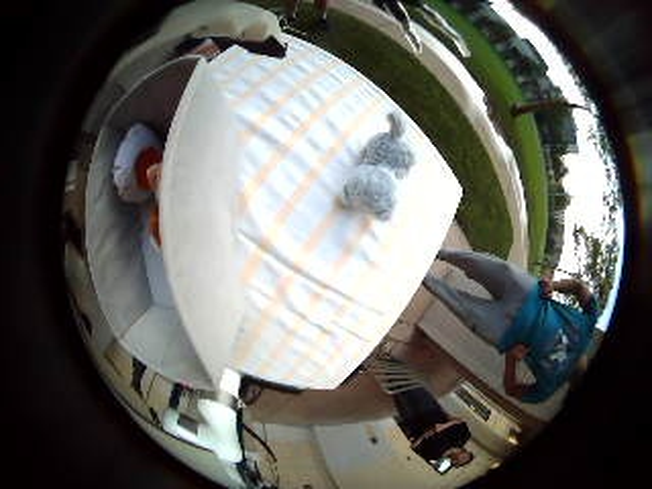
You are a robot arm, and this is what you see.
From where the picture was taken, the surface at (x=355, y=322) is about 0.300 meters away.
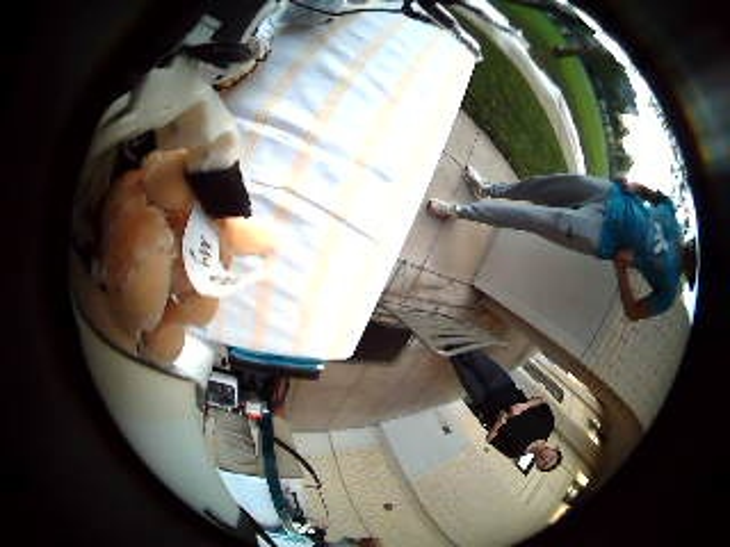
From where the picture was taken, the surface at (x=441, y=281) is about 1.350 meters away.
